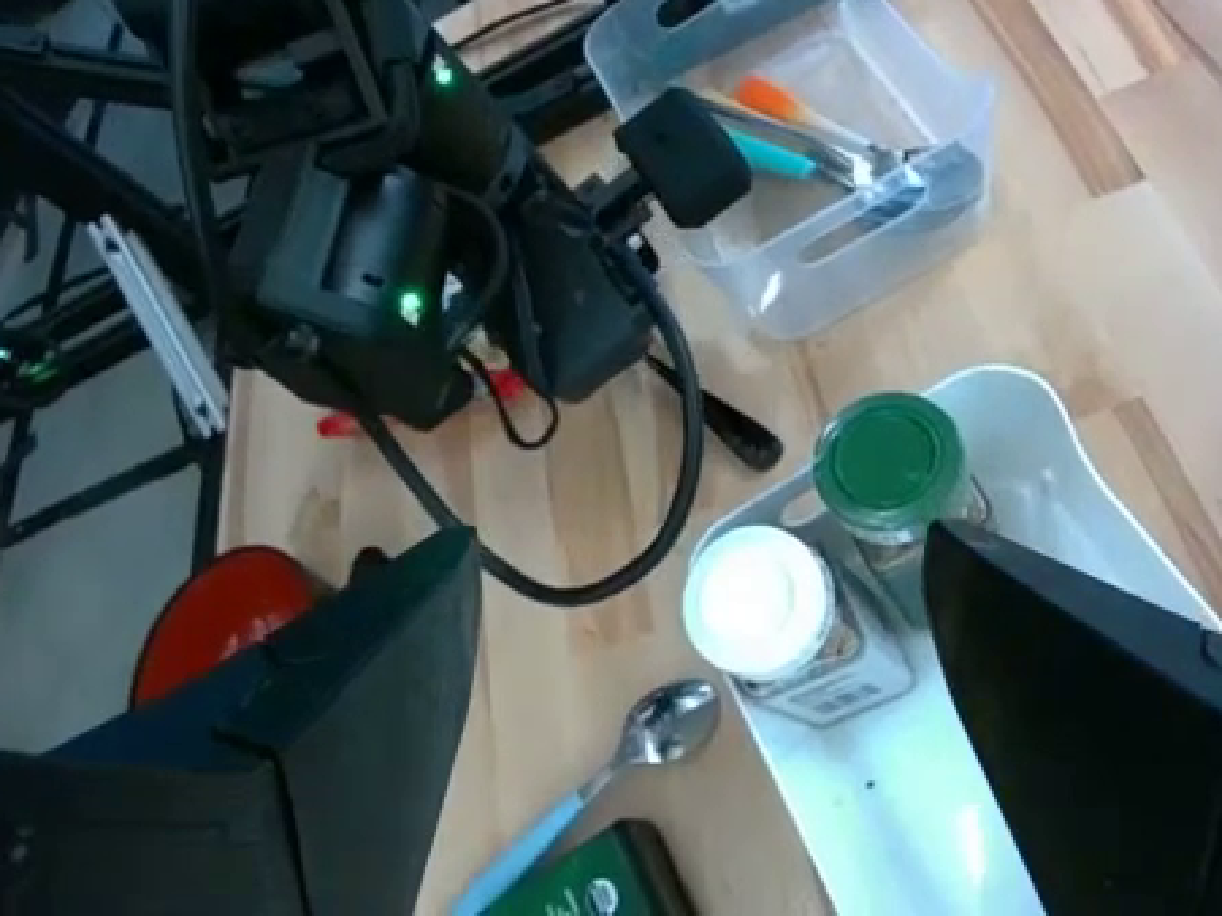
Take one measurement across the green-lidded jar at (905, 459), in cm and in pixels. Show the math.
Real size ≈ 4.4 cm
Edges: (827, 506), (957, 428)
Apparent size = √((957 - 827)² + (506 - 428)²) = 152 px
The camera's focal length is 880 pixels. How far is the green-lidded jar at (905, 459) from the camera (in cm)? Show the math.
Depth = focal length · real size / apparent size = 880 · 4.4 / 152 = 25.5 cm
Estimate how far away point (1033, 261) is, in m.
0.388
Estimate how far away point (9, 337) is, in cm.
70.0
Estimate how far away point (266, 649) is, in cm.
7.3
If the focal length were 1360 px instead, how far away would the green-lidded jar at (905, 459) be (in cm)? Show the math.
Depth = focal length · real size / apparent size = 1360 · 4.4 / 152 = 39.4 cm
